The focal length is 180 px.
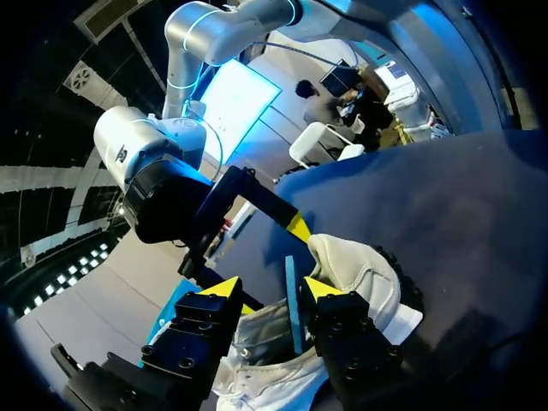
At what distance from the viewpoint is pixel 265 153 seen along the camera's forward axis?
6.686 feet

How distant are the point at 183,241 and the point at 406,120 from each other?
5.279ft

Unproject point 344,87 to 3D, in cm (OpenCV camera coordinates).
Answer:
(93.4, -158.2, 182.9)

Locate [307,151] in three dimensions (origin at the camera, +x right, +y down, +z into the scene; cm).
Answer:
(31.0, -51.6, 152.6)

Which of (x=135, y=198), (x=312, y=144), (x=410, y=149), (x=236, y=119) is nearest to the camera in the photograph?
(x=135, y=198)

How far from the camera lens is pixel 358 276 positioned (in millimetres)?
97

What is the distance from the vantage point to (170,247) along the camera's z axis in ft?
7.755

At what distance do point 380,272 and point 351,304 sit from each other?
0.045 metres

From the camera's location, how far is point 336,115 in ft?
5.591

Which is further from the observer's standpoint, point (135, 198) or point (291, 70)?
point (291, 70)

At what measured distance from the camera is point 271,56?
185.7 centimetres

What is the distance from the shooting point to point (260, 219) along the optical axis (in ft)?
2.634

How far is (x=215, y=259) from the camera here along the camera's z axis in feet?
5.910

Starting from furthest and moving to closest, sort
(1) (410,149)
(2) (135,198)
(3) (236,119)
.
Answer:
(3) (236,119), (1) (410,149), (2) (135,198)

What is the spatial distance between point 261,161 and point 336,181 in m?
1.721

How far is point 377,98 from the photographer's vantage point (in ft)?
5.676

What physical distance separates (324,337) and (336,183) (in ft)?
1.320

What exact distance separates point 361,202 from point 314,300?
254 mm

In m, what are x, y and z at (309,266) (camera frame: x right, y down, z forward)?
(0.065, 0.101, 0.304)

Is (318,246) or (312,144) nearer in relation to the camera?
(318,246)

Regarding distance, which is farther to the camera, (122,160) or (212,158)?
(212,158)

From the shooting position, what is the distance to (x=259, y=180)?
2.115m

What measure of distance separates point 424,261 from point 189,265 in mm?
249
